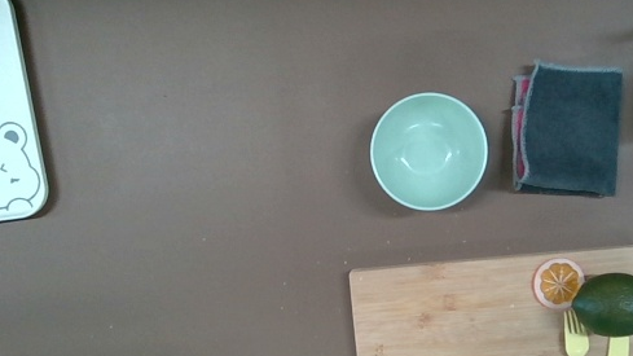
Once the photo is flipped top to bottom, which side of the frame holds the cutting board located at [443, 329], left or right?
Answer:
right
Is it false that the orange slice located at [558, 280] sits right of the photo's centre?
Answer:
no
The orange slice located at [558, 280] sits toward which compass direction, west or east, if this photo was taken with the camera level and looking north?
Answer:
east
